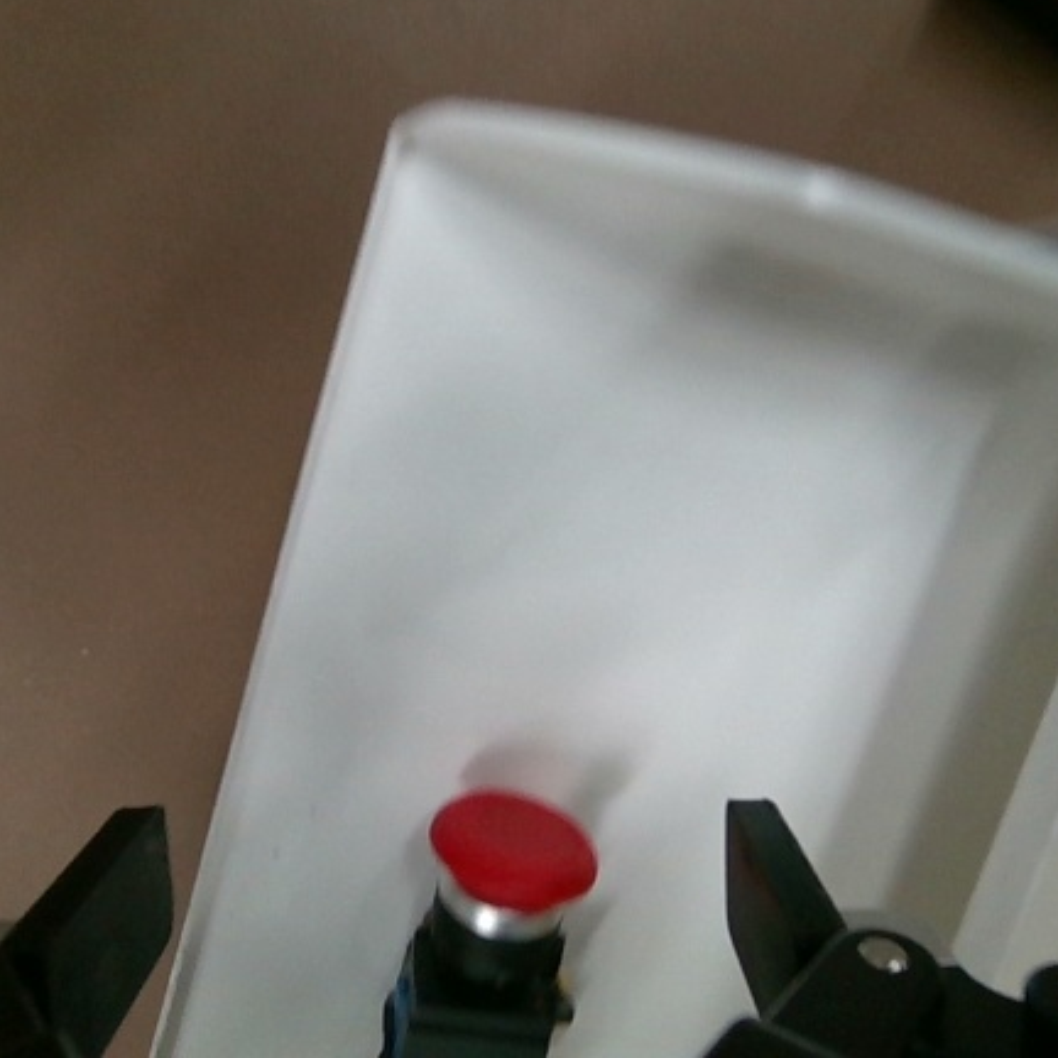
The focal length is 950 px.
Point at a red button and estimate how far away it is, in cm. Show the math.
Position in the image: (510, 851)
Edges: (437, 815), (586, 890)
Span in the image = √((586 - 437)² + (890 - 815)²) = 167 px
Actual span ≈ 3.9 cm
Depth = focal length · actual span / span in the image = 950 · 3.9 / 167 = 22.2 cm
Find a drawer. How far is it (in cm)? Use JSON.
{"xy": [336, 520], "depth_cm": 21.7}
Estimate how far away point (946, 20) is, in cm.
35.5
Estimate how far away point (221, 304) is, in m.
0.351
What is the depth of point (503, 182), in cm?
20.0
